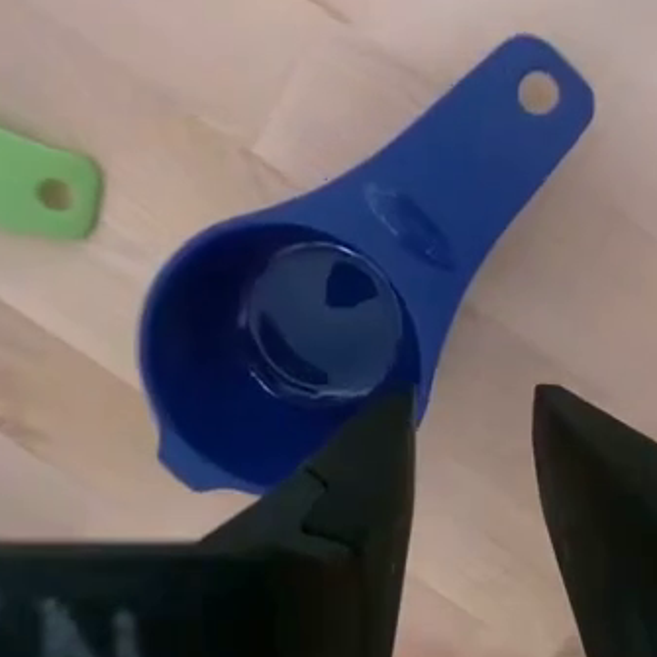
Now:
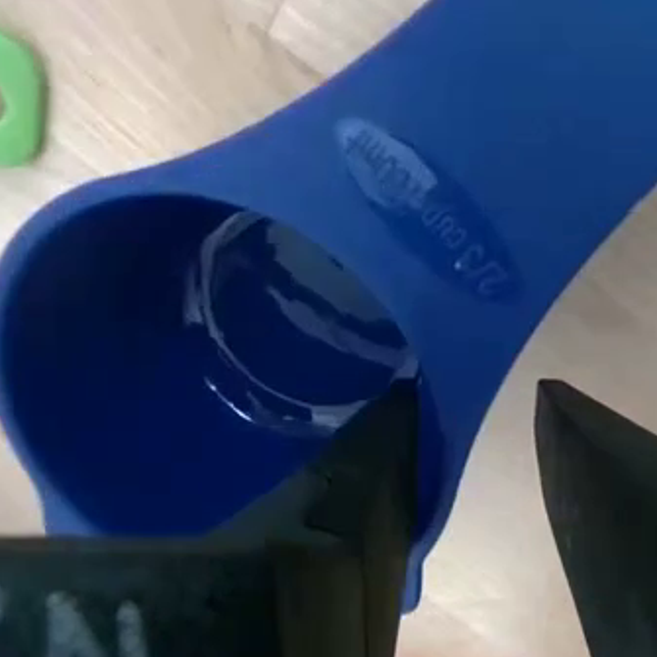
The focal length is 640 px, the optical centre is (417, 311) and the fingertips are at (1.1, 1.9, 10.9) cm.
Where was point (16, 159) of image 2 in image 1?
[77, 234]
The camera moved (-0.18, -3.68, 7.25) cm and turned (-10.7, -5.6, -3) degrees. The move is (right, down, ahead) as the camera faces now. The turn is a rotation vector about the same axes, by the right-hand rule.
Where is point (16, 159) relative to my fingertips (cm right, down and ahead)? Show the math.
Match in image 1: (77, 234)
Lens distortion: small
With the camera's turn undone = (77, 234) rotated by (10.7, 5.6, 3) degrees = (149, 99)
Shift in x = 149 - 16 = 133 px
Pixels from centre = 149 - 417 = -268 px
Depth = (focal length * move right - pixels from centre * move ahead) / shift = (640 * (-0.18) - (-268) * 7.25) / 133 = (-115.2 - (-1943)) / 133 = 1827.8 / 133 = 13.7 cm
Right of the camera = (x - centre x) * depth / focal length = (16 - 417) * 13.7 / 640 = -8.6 cm
Down from the camera = (y - centre y) * depth / focal length = (159 - 311) * 13.7 / 640 = -3.3 cm
Offset = (right, down, depth) - fingertips = (-8.6, -3.3, 13.7) - (1.1, 1.9, 10.9) = (-9.7, -5.2, 2.8) cm
Between the fingers? no
